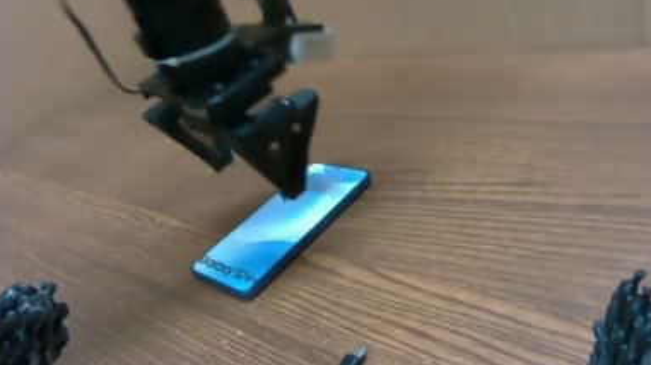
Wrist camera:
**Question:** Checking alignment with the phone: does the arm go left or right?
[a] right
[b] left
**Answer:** b

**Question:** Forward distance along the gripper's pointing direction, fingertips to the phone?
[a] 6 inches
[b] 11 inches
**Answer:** b

